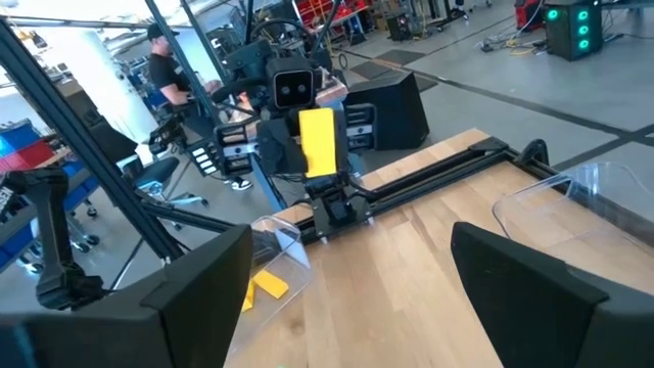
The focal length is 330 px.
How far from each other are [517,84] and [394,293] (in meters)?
3.139

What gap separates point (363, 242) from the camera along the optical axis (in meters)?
0.650

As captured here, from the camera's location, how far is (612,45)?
114.21 inches

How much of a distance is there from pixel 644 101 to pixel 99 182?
2.858 metres

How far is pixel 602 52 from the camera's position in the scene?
9.404ft

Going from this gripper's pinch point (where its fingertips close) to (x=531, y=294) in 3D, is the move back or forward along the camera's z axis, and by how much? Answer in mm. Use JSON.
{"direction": "back", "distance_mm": 38}

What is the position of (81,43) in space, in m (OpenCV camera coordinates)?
(-2.889, -1.639, 3.884)

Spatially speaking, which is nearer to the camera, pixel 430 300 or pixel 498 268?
pixel 498 268

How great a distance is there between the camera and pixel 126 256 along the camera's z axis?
304.8cm

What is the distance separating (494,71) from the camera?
3.461 metres

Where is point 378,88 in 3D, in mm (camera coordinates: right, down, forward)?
(401, -709, 2509)

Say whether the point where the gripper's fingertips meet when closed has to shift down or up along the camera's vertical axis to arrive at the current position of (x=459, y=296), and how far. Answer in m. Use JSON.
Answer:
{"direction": "down", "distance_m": 0.145}

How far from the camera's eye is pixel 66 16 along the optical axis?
3.730 metres

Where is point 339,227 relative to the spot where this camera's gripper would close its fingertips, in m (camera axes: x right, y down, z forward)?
(0.019, 0.075, 0.581)

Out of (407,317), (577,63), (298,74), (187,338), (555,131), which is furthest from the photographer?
(577,63)

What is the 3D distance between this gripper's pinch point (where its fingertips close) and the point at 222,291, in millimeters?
46

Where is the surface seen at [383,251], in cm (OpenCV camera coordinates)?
(10.6, 12.7, 60.4)

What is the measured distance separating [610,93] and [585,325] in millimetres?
3016

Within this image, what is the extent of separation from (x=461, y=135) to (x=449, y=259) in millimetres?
418

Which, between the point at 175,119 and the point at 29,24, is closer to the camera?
the point at 175,119

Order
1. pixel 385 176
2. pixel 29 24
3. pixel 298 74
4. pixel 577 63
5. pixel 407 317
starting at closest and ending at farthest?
pixel 298 74
pixel 407 317
pixel 385 176
pixel 577 63
pixel 29 24

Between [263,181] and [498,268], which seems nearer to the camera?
[498,268]

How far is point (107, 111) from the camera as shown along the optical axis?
13.632ft

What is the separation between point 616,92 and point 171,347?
120.64 inches

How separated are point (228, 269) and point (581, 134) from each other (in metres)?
2.532

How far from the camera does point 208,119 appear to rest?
1.993 meters

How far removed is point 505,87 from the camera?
3012mm
